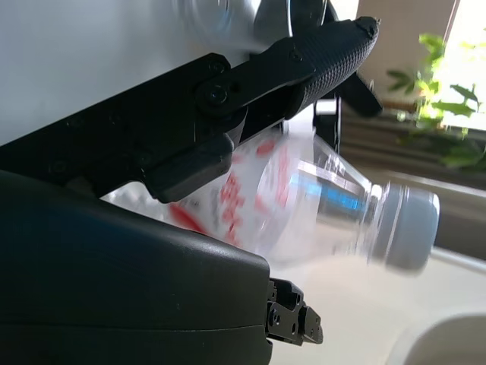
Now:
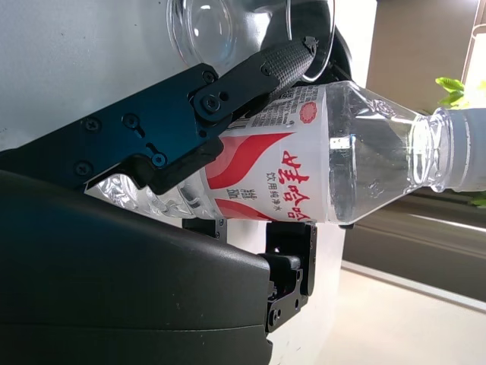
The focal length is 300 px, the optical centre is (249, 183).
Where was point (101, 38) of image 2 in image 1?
[115, 13]
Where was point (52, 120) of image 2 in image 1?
[78, 92]
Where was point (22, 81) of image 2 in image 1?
[53, 58]
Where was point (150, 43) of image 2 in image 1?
[157, 15]
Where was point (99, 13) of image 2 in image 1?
out of view
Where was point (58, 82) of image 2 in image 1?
[81, 57]
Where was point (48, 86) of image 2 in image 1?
[74, 61]
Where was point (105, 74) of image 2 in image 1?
[119, 47]
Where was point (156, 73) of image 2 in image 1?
[162, 44]
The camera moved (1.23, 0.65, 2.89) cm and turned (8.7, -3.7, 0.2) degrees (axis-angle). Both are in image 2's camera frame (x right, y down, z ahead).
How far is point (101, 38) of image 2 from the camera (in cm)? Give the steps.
Same point in image 1: (115, 13)
Lens distortion: small
Corrected for the turn = (115, 13) rotated by (-8.7, 3.7, -0.2) degrees = (145, 73)
Shift in x = 145 - 101 = 44 px
Pixels from centre = 145 - 249 = -104 px
Depth = (focal length × move right - pixels from centre × move ahead) / shift = (300 × 1.23 - (-104) × 2.89) / 44 = (369 - (-300.56)) / 44 = 669.56 / 44 = 15.2 cm
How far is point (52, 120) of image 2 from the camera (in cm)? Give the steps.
Same point in image 1: (78, 92)
Lens distortion: small
Corrected for the turn = (78, 92) rotated by (-8.7, 3.7, -0.2) degrees = (108, 143)
Shift in x = 108 - 52 = 56 px
Pixels from centre = 108 - 249 = -141 px
Depth = (focal length × move right - pixels from centre × move ahead) / shift = (300 × 1.23 - (-141) × 2.89) / 56 = (369 - (-407.49)) / 56 = 776.49 / 56 = 13.9 cm
